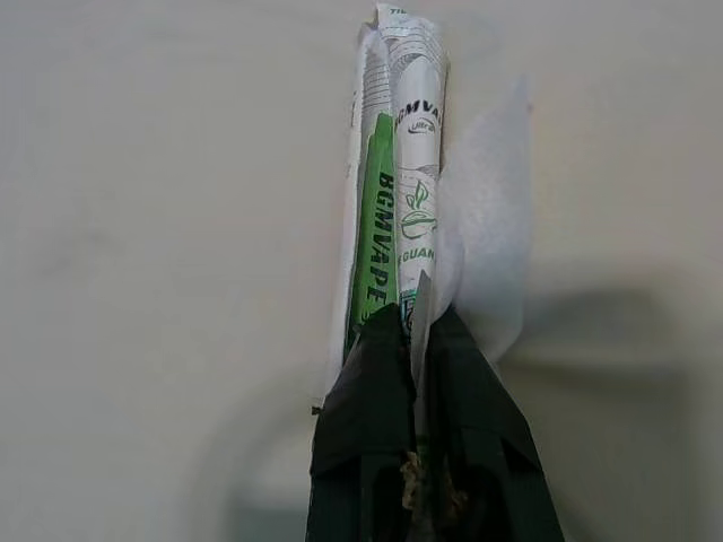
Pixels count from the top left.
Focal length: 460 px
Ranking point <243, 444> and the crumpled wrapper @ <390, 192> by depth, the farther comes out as the crumpled wrapper @ <390, 192>.
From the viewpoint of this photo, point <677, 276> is 0.09 metres away.
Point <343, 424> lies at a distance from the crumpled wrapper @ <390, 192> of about 0.06 metres.
